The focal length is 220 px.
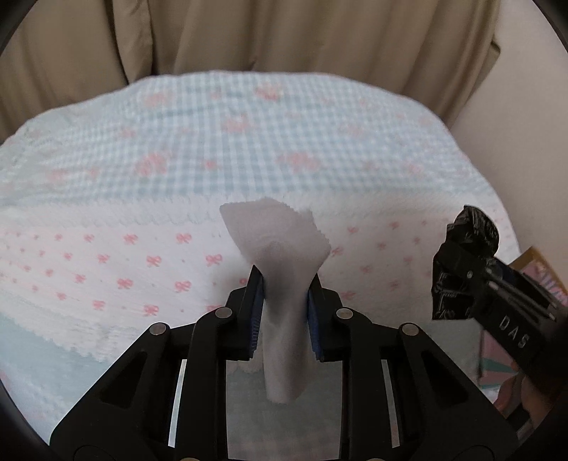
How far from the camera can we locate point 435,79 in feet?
1.619

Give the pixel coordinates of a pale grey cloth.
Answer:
[276,240]

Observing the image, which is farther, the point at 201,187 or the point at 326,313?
the point at 201,187

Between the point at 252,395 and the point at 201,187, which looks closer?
the point at 252,395

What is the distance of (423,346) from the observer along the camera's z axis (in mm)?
56

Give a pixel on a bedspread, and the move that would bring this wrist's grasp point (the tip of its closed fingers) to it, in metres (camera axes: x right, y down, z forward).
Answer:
(213, 142), offset (-0.099, -0.147, 0.154)

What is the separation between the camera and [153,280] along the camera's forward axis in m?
0.168

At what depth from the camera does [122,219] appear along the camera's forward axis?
192 millimetres

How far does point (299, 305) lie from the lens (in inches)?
3.97

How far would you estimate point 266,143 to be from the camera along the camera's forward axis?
0.984ft

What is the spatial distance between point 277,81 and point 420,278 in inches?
15.90

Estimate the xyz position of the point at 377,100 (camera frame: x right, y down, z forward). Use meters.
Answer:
(0.207, -0.270, 0.402)

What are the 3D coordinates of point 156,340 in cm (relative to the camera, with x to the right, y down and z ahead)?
(-4.6, 4.3, 6.1)

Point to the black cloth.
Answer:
(475, 226)

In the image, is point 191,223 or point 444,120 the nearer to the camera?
point 191,223

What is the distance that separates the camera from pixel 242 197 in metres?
0.239

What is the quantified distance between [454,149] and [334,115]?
36.7cm

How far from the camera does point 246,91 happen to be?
0.338 meters

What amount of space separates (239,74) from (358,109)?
0.241 meters

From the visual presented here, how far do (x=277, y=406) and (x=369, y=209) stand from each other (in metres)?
0.244
